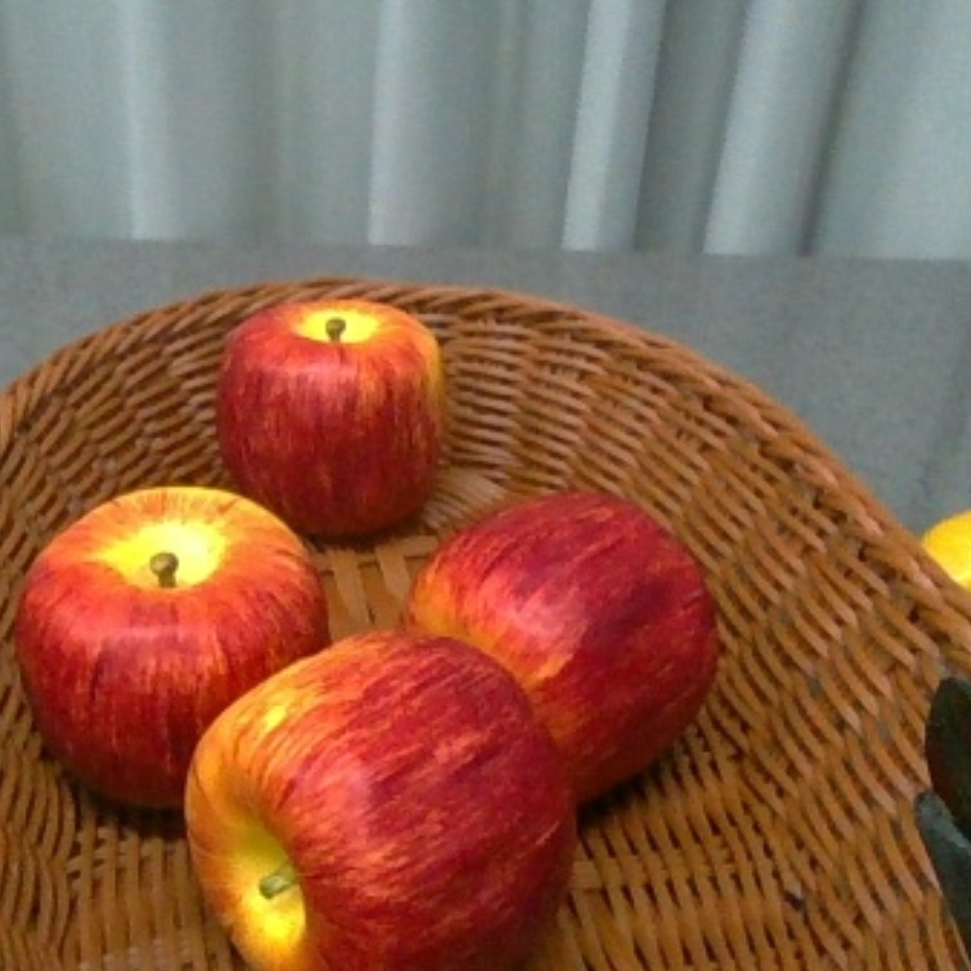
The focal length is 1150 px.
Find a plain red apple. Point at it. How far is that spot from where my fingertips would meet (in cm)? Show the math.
Where the fingertips would meet: at (423, 700), depth ≈ 10.2 cm
Plain red apple: at (384, 822), depth ≈ 19.1 cm
Forward = object depth − fingertip depth = 19.1 − 10.2 = 8.9 cm
Right of the fingertips ≈ 0.1 cm
Down from the fingertips ≈ 3.9 cm
Straight-line distance = √(forward² + right² + down²) = √(8.9² + 0.1² + 3.9²) = 9.7 cm
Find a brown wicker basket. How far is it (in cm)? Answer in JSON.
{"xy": [756, 966], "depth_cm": 23.5}
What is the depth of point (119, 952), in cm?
23.8
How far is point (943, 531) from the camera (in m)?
0.35
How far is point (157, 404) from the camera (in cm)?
37.8
